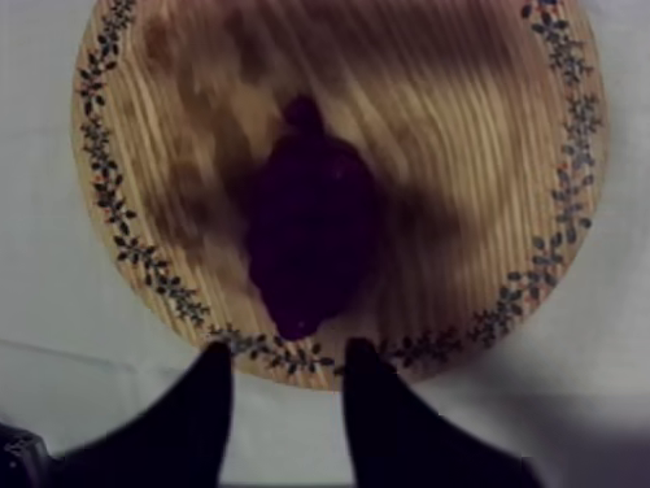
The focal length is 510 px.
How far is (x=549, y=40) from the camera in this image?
0.721 feet

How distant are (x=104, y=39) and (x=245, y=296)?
0.179 m

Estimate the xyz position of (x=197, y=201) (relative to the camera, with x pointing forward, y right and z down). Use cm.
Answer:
(28.6, -7.4, -2.5)

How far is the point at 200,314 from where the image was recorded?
30.0 centimetres

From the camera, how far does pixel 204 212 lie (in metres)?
0.287

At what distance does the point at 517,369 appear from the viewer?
0.279m

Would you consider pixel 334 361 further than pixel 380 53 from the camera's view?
Yes

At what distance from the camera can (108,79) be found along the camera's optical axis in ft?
0.896

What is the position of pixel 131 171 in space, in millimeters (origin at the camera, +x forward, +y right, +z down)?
(287, -116, -44)

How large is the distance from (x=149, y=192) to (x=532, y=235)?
0.718ft

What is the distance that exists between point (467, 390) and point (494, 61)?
18.8cm

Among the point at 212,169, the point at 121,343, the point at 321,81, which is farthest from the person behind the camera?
the point at 121,343

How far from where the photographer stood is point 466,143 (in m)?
0.250

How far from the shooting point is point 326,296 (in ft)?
0.809

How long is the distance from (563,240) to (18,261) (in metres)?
0.367

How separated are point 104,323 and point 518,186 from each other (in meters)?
0.281

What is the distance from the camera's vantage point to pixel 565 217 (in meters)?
0.242

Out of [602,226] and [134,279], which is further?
[134,279]

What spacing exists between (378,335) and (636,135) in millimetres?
185

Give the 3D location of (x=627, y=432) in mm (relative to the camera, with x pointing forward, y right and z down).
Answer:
(276, 203, 125)

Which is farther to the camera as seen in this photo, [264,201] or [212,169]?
[212,169]

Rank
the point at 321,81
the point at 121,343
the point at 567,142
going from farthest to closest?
the point at 121,343
the point at 321,81
the point at 567,142

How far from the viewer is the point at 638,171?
23.6cm
